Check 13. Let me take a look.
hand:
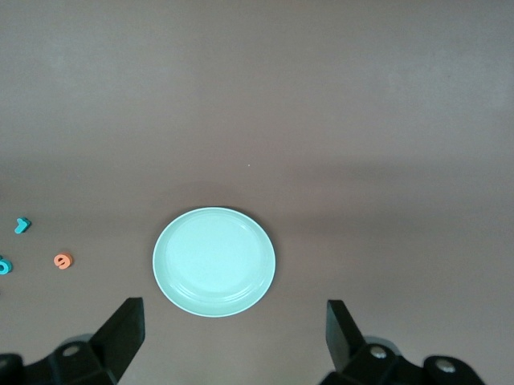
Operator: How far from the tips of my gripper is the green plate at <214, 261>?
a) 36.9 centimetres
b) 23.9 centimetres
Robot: a
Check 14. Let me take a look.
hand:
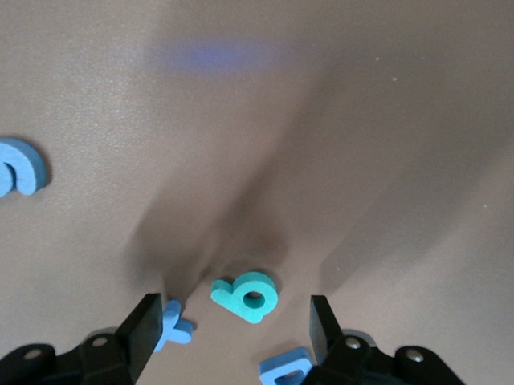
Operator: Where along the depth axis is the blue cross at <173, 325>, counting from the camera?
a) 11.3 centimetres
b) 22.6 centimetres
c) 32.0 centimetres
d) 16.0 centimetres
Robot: d
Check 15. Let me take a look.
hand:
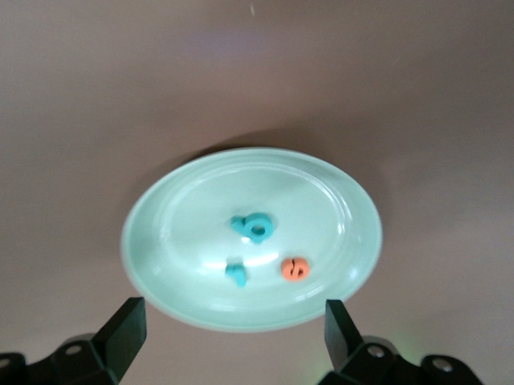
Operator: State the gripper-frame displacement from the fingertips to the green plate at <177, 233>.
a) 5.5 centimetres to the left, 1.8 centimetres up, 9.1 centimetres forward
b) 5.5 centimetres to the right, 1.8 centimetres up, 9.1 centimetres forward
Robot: a
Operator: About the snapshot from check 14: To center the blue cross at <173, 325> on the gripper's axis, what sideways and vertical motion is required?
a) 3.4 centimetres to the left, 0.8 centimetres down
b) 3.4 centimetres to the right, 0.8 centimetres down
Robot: a
